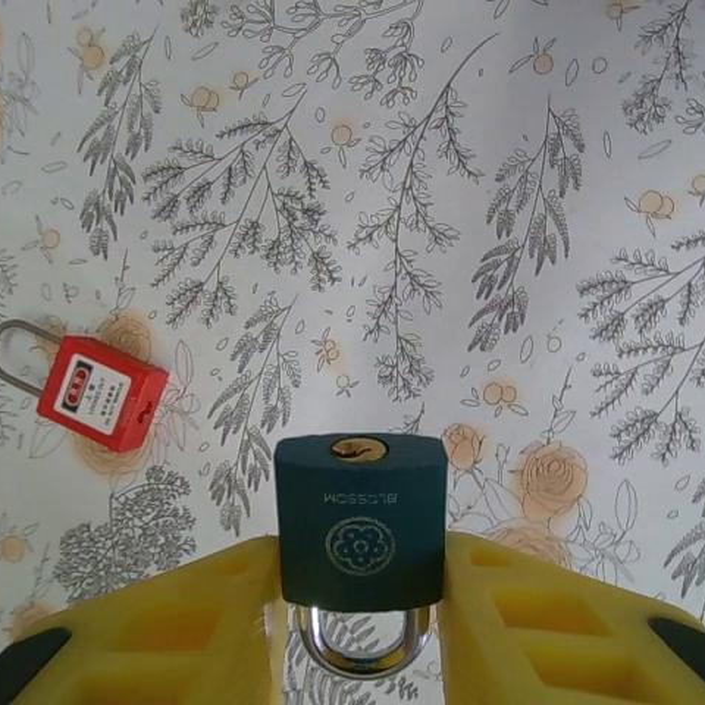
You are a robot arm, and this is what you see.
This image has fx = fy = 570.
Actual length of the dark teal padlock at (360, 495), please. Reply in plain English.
Best guess, 4.0 cm.

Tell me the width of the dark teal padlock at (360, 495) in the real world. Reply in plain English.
Probably around 2.4 cm.

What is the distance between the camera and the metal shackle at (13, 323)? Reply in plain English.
Approximately 26.5 cm.

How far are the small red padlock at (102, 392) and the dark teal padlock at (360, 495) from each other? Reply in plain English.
~20.1 cm

